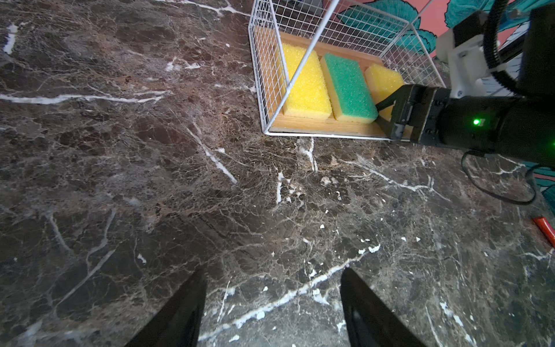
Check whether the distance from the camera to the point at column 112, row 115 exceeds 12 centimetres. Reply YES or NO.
YES.
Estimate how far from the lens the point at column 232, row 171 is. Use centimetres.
23.0 centimetres.
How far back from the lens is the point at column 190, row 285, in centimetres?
8.2 centimetres.
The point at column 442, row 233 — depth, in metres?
0.304 metres.
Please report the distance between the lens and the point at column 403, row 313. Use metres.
0.235 metres.
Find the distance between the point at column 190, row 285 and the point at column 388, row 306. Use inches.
10.0 inches.
